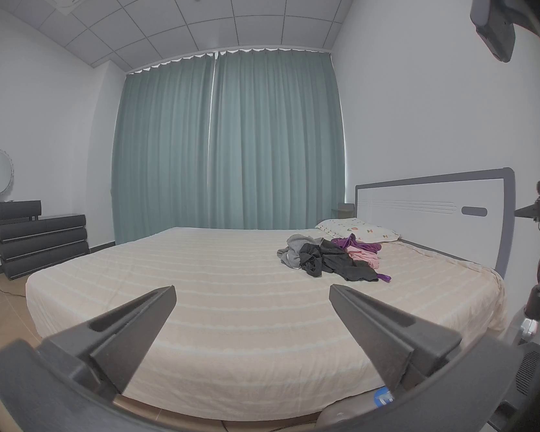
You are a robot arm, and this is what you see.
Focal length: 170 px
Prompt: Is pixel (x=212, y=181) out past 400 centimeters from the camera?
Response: no

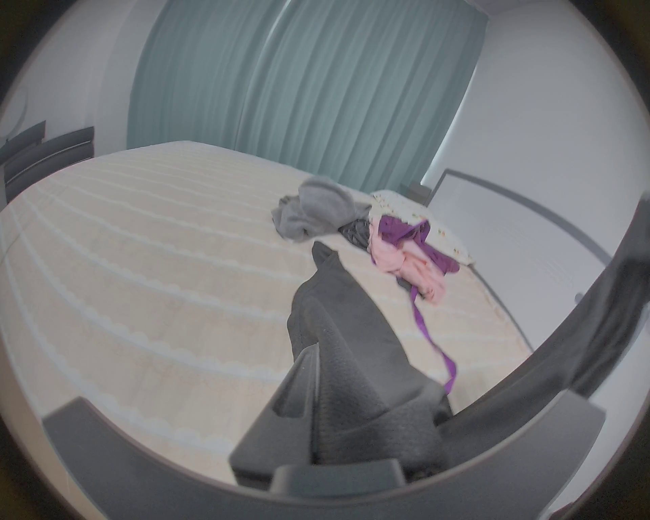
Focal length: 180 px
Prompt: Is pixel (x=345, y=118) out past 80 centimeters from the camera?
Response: yes

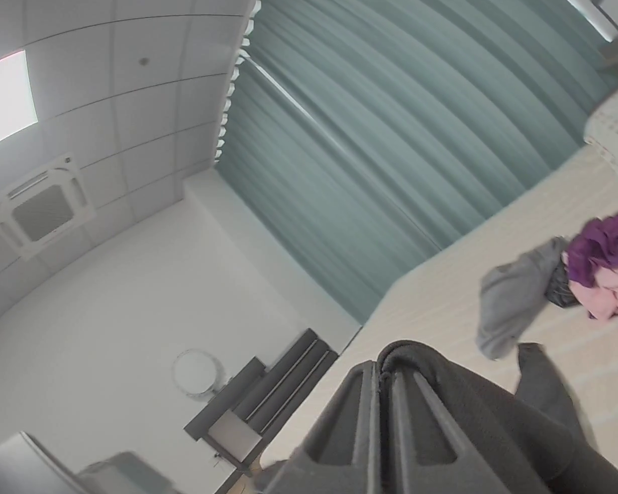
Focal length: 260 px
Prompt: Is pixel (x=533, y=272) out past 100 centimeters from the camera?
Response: no

